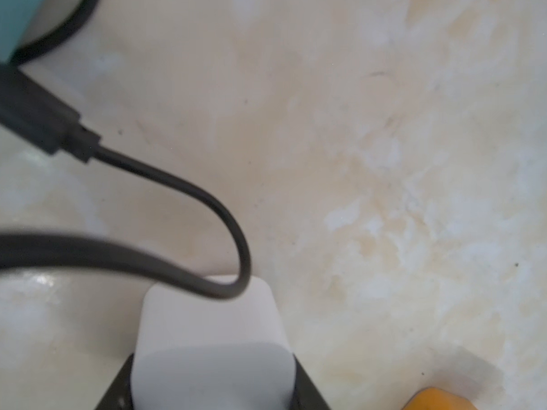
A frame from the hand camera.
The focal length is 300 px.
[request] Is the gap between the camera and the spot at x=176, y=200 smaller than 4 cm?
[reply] nope
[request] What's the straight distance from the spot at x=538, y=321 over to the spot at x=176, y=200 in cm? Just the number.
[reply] 19.0
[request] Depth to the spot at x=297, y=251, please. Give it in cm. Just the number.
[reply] 10.3
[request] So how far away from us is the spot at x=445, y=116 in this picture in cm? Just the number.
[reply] 10.7
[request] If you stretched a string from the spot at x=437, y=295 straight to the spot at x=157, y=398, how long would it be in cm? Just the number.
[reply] 11.7
